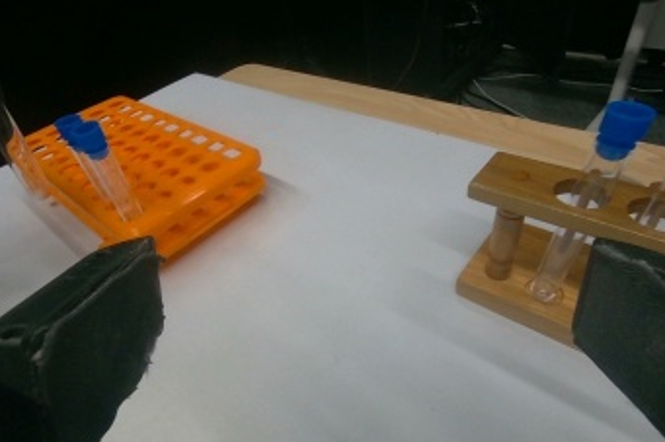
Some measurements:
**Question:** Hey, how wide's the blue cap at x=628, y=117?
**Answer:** 15 millimetres

